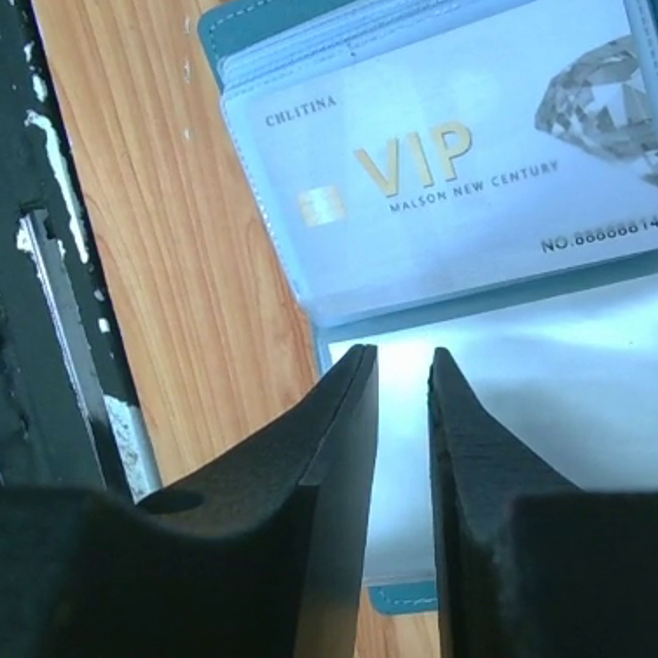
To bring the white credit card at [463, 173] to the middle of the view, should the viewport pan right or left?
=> right
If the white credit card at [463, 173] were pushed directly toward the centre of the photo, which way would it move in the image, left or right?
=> left
